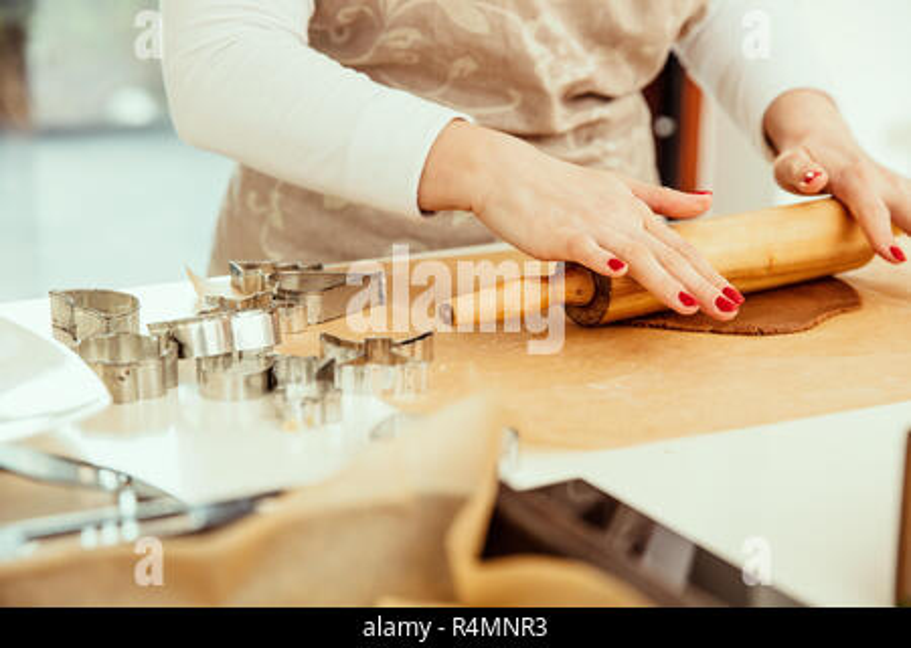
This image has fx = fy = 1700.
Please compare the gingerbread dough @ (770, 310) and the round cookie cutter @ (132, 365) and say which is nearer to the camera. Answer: The round cookie cutter.
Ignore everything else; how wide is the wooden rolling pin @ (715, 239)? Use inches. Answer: Approx. 2.4 in.
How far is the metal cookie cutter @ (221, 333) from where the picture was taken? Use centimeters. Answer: Approx. 105.1 cm.
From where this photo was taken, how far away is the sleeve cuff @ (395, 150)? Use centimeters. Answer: Approx. 113.4 cm.
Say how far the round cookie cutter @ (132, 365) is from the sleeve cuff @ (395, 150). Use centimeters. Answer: Approx. 24.7 cm.
